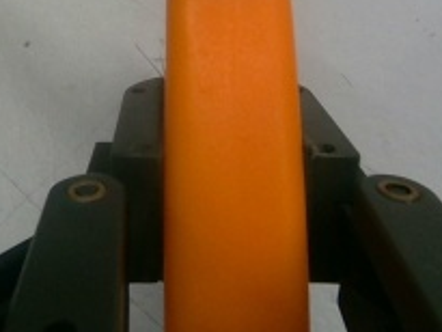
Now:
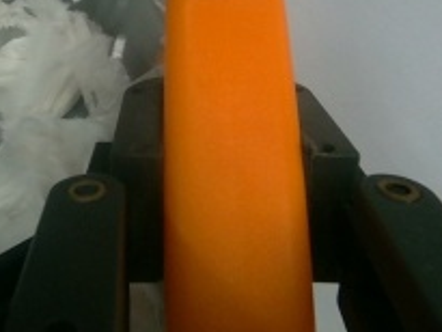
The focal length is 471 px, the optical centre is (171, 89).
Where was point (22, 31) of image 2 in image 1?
out of view
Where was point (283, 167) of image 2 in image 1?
moved
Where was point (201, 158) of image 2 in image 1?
moved
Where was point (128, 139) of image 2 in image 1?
on the gripper
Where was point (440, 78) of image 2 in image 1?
out of view
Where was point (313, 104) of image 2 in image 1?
on the gripper
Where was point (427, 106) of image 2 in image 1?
out of view
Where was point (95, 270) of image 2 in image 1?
on the gripper
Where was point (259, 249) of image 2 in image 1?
moved
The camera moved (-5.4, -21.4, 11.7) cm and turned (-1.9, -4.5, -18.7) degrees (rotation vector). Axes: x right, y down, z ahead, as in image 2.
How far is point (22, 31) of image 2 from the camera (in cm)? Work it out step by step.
In image 1: out of view, so can't triangulate
Depth ≈ 15.3 cm
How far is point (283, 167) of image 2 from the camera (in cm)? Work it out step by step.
In image 1: it moved, so can't triangulate
Depth ≈ 7.5 cm
